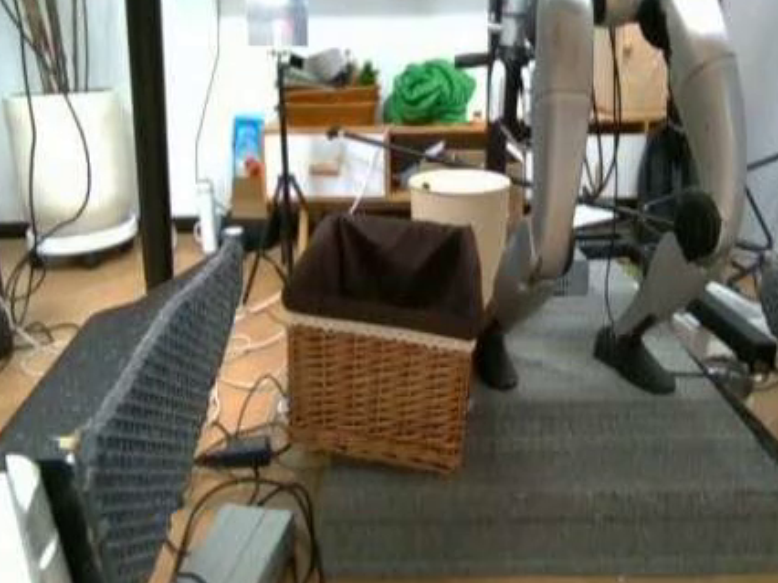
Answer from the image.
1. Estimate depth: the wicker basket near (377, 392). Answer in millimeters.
I'd say 958 mm.
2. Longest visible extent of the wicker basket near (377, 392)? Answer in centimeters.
I make the wicker basket near (377, 392) about 29.2 cm.
